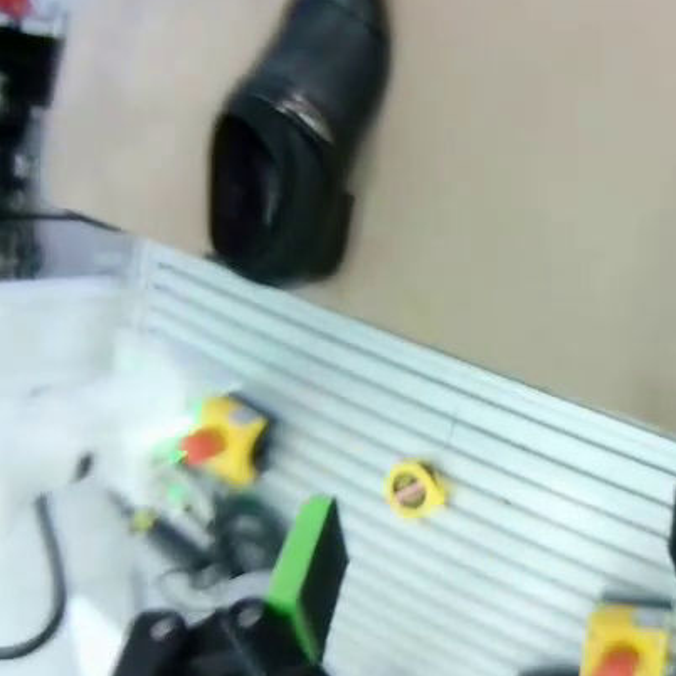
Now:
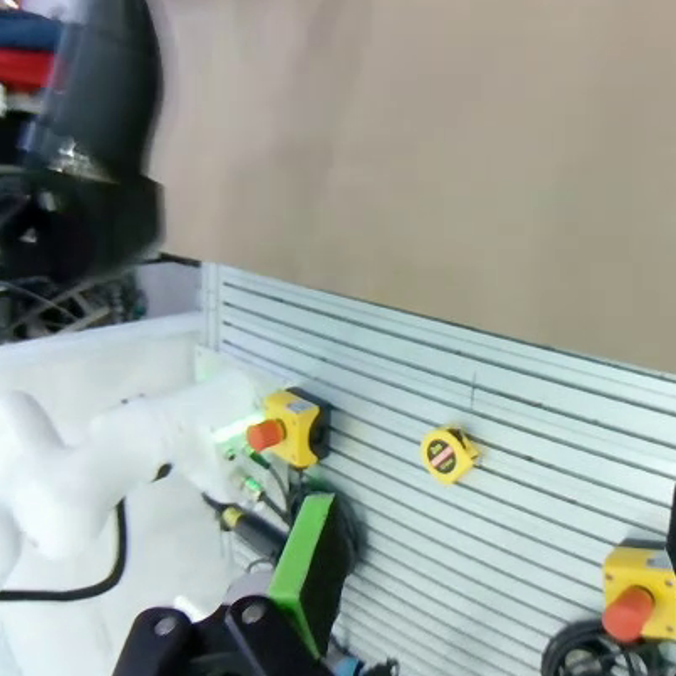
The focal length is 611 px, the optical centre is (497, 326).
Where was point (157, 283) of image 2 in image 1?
[63, 239]
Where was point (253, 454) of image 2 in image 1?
[179, 462]
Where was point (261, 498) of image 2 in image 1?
[185, 508]
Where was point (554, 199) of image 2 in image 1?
[626, 249]
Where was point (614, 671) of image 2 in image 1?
out of view
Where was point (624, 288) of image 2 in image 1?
out of view
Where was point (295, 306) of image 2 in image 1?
[246, 303]
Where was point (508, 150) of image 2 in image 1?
[580, 185]
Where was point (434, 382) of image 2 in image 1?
[407, 410]
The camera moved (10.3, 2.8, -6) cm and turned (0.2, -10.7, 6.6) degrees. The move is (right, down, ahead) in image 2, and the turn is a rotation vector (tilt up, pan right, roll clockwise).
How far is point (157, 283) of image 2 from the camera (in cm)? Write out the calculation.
In image 1: (63, 239)
Lens distortion: too large to triangulate
Estimated depth ≈ 257.5 cm
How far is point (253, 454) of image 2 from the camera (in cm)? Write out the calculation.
In image 1: (179, 462)
Lens distortion: too large to triangulate
Estimated depth ≈ 79.4 cm
